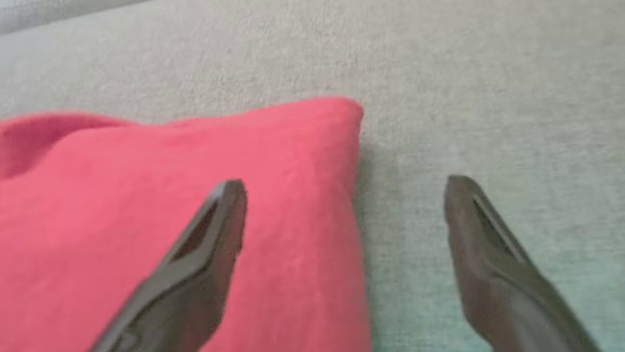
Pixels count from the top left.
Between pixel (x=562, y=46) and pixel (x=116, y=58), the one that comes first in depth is pixel (x=562, y=46).
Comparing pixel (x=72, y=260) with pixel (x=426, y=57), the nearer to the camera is pixel (x=72, y=260).
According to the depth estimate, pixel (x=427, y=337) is 12.7 cm from the camera.
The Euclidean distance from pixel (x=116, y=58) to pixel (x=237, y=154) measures 16.2 cm.
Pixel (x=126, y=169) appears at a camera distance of 15.6 cm.
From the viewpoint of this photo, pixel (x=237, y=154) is 15.4 cm away.
